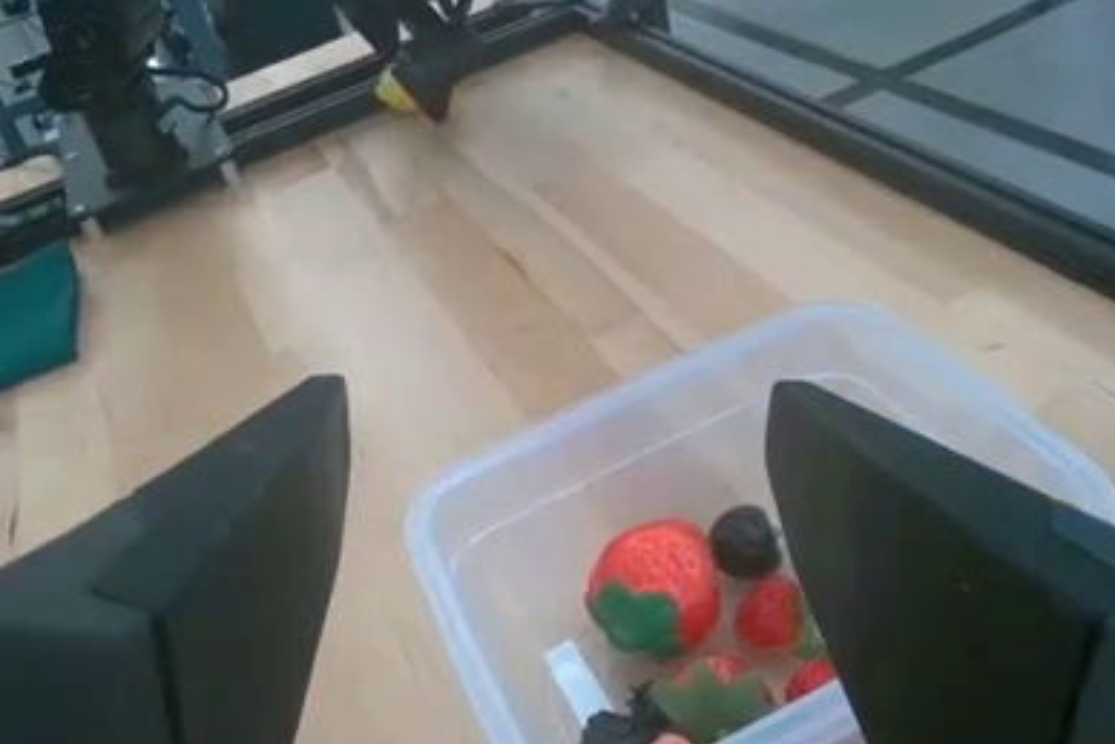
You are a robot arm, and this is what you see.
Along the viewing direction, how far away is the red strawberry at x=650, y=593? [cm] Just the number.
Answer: 30.2
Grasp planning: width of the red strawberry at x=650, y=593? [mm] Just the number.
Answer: 42
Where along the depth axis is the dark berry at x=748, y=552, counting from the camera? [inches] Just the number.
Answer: 13.1
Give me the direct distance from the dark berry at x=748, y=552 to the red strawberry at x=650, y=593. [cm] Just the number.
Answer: 5.1
